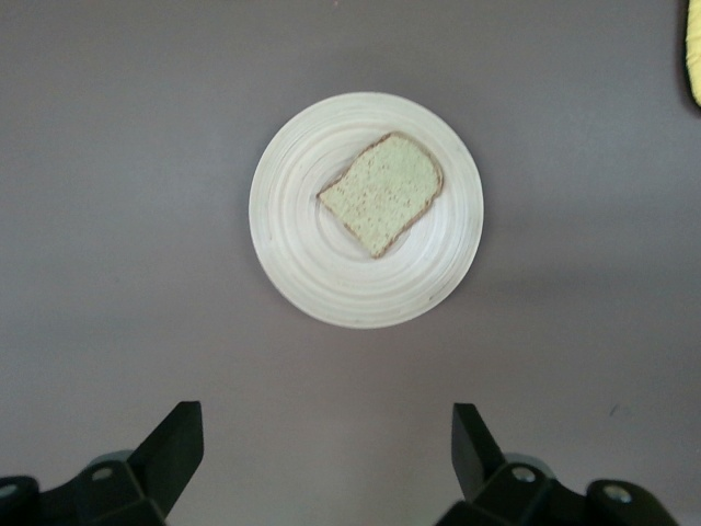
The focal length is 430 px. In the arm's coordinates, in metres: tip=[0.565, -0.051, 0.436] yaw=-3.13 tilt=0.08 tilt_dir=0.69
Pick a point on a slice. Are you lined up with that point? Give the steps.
Slice: at (390, 185)
Spot straight below the gripper: (366, 270)
Error right in the picture ≈ 0.034 m
Error up in the picture ≈ 0.113 m
Picture right, in the arm's axes = (cos(yaw), sin(yaw)) = (cos(-3.13), sin(-3.13)) = (-1.000, -0.012)
Picture up, in the arm's axes = (-sin(yaw), cos(yaw)) = (0.012, -1.000)
Move = error right · picture right + error up · picture up = 0.034 · (-1.000, -0.012) + 0.113 · (0.012, -1.000) = (-0.033, -0.113) m
Goal = tip + move = (0.565, -0.051) + (-0.033, -0.113) = (0.532, -0.164) m
Length of the move = √((-0.033)² + (-0.113)²) = 0.118 m
Lined up (within 0.02 m)? 0.118 ≥ 0.02, so no
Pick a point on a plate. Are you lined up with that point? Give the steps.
Plate: at (312, 260)
Spot straight below the gripper: (366, 270)
Error right in the picture ≈ -0.073 m
Error up in the picture ≈ 0.016 m
Picture right, in the arm's axes = (cos(yaw), sin(yaw)) = (cos(-3.13), sin(-3.13)) = (-1.000, -0.012)
Picture up, in the arm's axes = (-sin(yaw), cos(yaw)) = (0.012, -1.000)
Move = error right · picture right + error up · picture up = -0.073 · (-1.000, -0.012) + 0.016 · (0.012, -1.000) = (0.073, -0.015) m
Goal = tip + move = (0.565, -0.051) + (0.073, -0.015) = (0.638, -0.066) m
Length of the move = √(0.073² + (-0.015)²) = 0.075 m
Lined up (within 0.02 m)? 0.075 ≥ 0.02, so no
